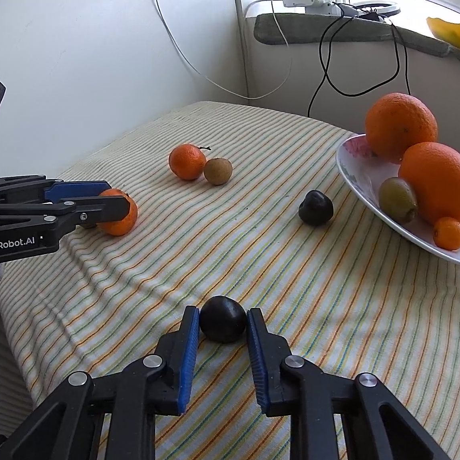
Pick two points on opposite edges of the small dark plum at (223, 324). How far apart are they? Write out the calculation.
Physical span ≈ 2.4 cm
Opposite edges: (223, 295), (223, 343)
Apparent span = 343 - 295 = 48 px
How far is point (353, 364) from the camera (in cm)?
10.1
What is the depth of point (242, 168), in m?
0.24
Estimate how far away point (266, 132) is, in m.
0.28
